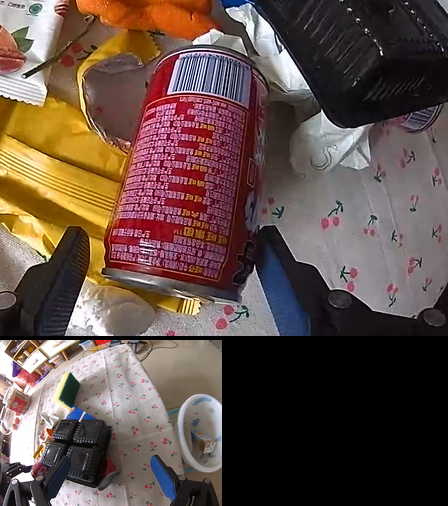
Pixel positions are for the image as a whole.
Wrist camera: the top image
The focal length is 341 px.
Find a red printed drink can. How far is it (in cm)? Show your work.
Position in the image: (196, 172)
Edges: (126, 161), (261, 180)
Span in pixels = √((261 - 126)² + (180 - 161)²) = 136 px
True span ≈ 4.1 cm
Depth = focal length · true span / span in pixels = 341 · 4.1 / 136 = 10.3 cm
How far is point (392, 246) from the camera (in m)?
0.18
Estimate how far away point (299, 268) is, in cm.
8.3
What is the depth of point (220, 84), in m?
0.10
